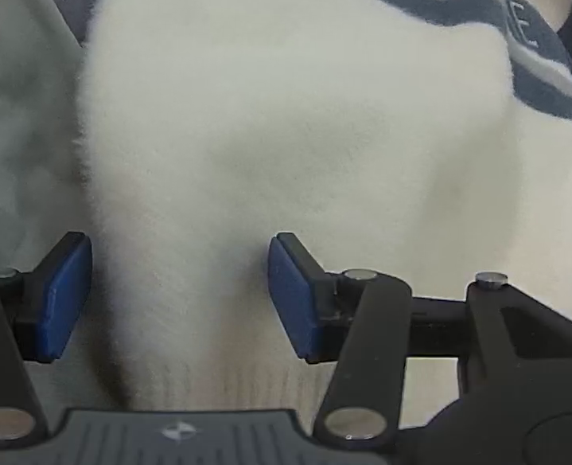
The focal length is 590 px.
What's the camera's distance to the spot at <215, 433>?
Maybe 6.4 cm.

How far does the camera sit from the spot at <529, 326>?
9.3 cm, roughly.

Could you estimate how far the spot at <22, 147> is from the camera?
17.1 cm, roughly.

Give the depth of the spot at <366, 291> relative to the camera.
Approximately 10.4 cm.

Distance from camera: which is greater, the spot at <5, 232> or the spot at <13, 414>?
The spot at <5, 232> lies farther out.

Can you tell how far the spot at <102, 459> is from the camera?
5.8 cm from the camera.

What's the 3D distance the spot at <215, 433> to the spot at <102, 459>?
~1.3 cm

Distance, the spot at <22, 147> to the spot at <366, 291>?
About 12.2 cm apart.

